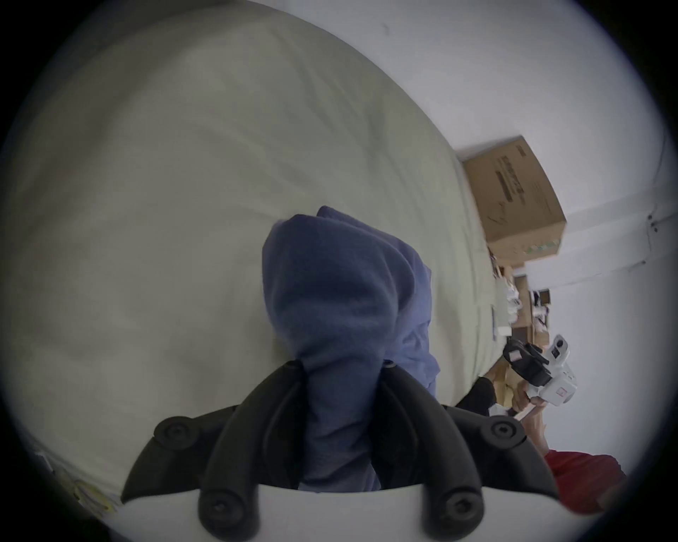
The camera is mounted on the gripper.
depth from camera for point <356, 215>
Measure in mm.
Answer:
224 millimetres
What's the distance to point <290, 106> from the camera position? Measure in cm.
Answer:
19.2 centimetres
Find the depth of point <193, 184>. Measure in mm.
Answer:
118 millimetres
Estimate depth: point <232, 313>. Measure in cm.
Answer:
12.6 centimetres
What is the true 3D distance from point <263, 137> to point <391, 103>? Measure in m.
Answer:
0.499 metres
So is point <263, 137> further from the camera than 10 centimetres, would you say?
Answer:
yes
